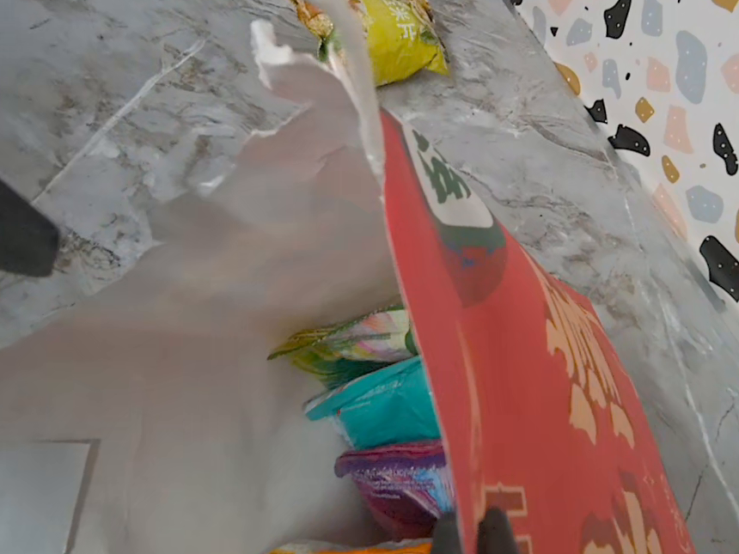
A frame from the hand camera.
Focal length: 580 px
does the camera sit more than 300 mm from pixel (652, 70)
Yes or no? yes
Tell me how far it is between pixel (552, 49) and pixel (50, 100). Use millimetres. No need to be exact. approx. 485 mm
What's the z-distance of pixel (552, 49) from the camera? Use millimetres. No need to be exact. approx. 623 mm
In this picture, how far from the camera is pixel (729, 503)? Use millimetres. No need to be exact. approx. 375 mm
